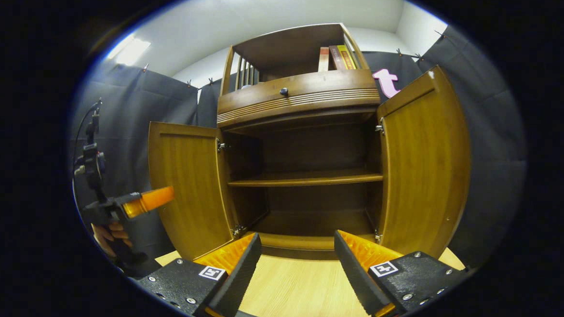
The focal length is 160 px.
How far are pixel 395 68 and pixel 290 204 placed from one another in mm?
1317

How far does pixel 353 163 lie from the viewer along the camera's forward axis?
0.761 m

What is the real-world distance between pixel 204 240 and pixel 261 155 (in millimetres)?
610

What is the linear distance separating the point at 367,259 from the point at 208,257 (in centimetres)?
12.2

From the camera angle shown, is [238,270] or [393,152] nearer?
[238,270]

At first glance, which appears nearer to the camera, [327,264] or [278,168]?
[327,264]

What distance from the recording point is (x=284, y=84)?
46.9 centimetres

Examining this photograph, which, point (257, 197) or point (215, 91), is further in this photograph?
point (215, 91)

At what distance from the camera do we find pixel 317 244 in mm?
498

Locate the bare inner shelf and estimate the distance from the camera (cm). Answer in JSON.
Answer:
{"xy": [304, 178], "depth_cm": 50.7}

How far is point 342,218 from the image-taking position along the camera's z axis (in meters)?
0.699

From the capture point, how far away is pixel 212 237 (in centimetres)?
45.2

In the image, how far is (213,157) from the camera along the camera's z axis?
53.4 centimetres

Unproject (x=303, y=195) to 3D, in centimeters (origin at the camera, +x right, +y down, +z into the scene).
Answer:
(12.3, 24.6, 86.5)

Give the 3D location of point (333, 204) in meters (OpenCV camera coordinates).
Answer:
(0.292, 0.300, 0.807)

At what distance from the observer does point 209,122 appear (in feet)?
3.988

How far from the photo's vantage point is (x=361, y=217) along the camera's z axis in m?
0.664

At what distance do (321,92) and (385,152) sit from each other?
0.278 m
